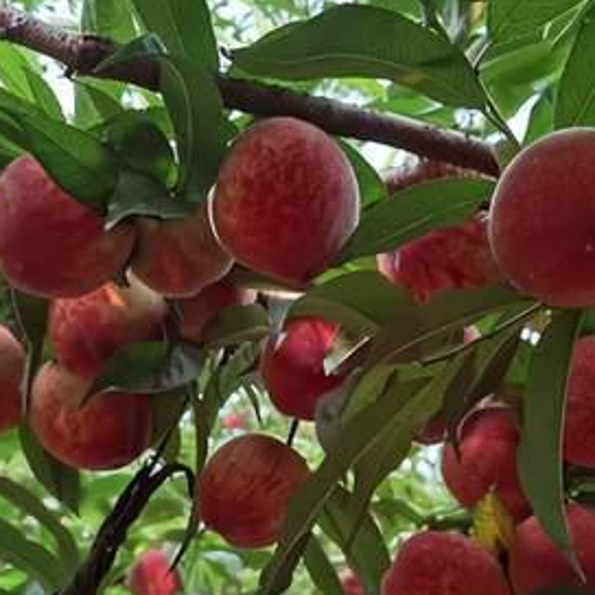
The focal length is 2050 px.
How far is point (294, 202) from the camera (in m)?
0.834
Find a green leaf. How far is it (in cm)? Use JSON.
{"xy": [366, 53], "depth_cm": 84.0}
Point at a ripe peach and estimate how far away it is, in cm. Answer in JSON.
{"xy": [576, 219], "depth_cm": 77.7}
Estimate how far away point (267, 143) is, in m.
0.853
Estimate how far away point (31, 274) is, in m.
0.866
